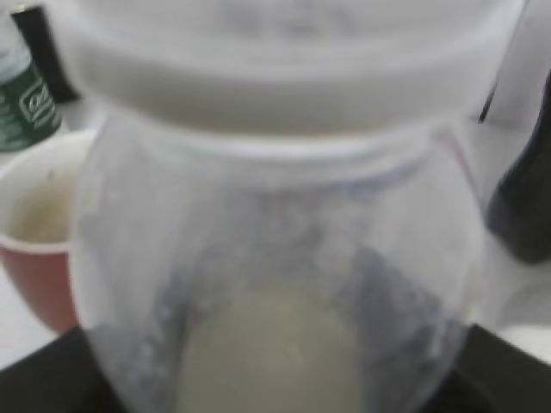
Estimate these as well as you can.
The range from the camera to the point at <71, 101> is 389 mm.
Along the camera's viewing axis, the point at <2, 295> is 236 mm out.
Seen from the camera, the point at <369, 89> lies further off than the point at <24, 144> by about 60 mm.
The z-distance from the camera to the point at <69, 153> is 217 mm.
Ranking the point at <28, 94> and the point at <42, 321> by depth, the farther comes out as the point at <28, 94>.
